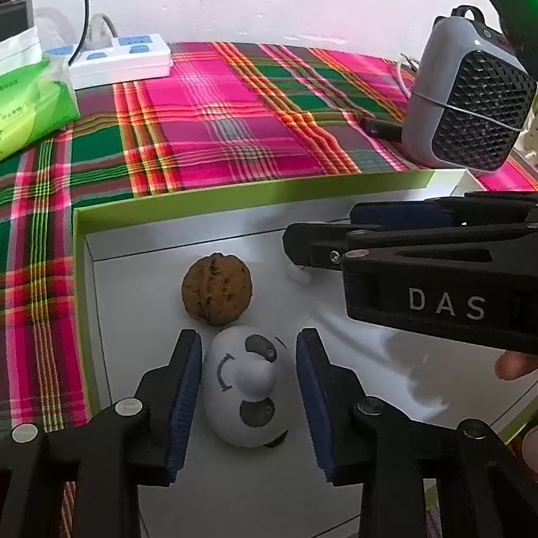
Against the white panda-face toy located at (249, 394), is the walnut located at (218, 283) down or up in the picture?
up

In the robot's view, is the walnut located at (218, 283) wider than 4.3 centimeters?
no

